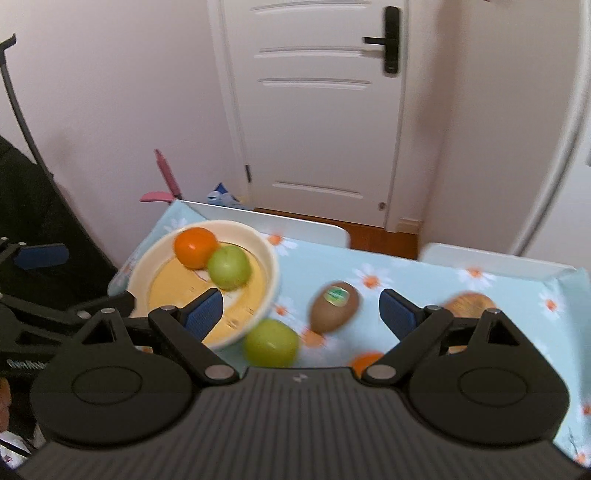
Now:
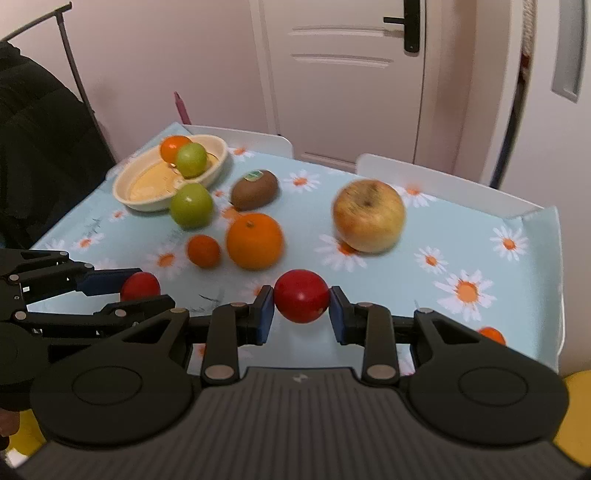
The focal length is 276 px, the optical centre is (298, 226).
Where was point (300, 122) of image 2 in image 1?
[270, 151]
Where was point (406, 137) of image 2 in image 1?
[384, 159]
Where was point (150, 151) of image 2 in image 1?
[154, 247]
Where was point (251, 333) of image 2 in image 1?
on the gripper
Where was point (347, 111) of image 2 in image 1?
[322, 137]
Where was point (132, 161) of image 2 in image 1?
[136, 265]
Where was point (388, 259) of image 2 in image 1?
hidden
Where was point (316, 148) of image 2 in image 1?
[288, 176]
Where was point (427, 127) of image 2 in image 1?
[407, 147]
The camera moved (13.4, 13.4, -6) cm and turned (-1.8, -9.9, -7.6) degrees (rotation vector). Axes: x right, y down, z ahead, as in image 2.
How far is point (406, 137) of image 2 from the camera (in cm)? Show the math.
Match in image 1: (384, 159)
Lens distortion: too large to triangulate
Depth by eye: about 114.0 cm
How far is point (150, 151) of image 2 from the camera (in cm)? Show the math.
Match in image 1: (154, 247)
Lens distortion: too large to triangulate
Depth by eye: about 44.6 cm
